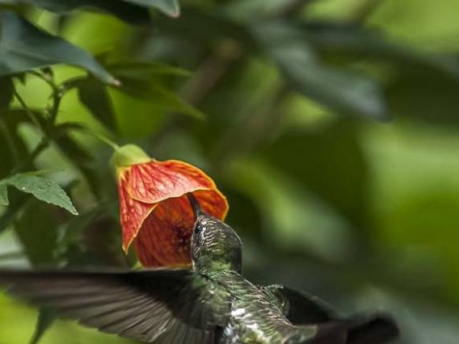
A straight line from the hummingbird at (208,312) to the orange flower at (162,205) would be 4 cm long.
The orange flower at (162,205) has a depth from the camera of 41 cm.
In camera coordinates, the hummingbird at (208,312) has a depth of 38 cm.
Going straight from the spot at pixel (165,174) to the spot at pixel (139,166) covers 1 cm.
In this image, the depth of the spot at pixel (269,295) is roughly 39 cm.
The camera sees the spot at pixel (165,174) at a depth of 40 cm.
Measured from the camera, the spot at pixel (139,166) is 41 cm away.
